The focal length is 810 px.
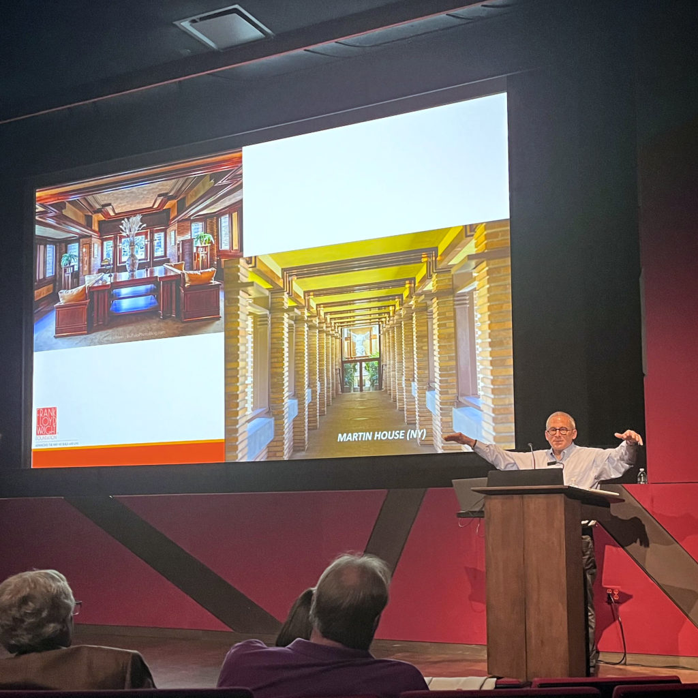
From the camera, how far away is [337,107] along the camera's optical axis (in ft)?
17.9

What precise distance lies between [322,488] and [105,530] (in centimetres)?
165

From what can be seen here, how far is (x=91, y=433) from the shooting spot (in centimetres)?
582

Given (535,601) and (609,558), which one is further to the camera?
(609,558)

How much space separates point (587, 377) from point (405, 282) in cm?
124

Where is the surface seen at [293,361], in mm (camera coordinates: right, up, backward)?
(-364, -83, -5301)

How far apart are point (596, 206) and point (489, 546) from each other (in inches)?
94.2

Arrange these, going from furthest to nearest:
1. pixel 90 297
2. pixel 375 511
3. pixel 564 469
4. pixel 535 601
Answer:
1. pixel 90 297
2. pixel 375 511
3. pixel 564 469
4. pixel 535 601

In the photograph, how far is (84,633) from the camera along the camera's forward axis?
18.5 ft

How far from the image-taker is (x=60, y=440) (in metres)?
5.94

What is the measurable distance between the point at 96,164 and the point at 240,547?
3.15m

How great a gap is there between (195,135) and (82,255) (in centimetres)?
123

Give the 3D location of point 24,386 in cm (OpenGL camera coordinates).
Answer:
(-246, -28, -614)

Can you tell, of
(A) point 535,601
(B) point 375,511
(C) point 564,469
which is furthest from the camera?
(B) point 375,511

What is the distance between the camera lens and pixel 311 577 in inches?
197

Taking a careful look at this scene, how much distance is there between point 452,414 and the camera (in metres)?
4.79

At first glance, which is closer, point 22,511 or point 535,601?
point 535,601

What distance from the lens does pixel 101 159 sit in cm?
624

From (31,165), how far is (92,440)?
237 centimetres

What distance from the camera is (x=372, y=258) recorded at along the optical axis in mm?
5113

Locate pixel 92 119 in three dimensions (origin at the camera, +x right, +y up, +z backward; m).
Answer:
(-2.02, 1.80, -6.35)

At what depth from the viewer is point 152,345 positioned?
570 cm

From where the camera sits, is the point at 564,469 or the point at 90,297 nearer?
the point at 564,469
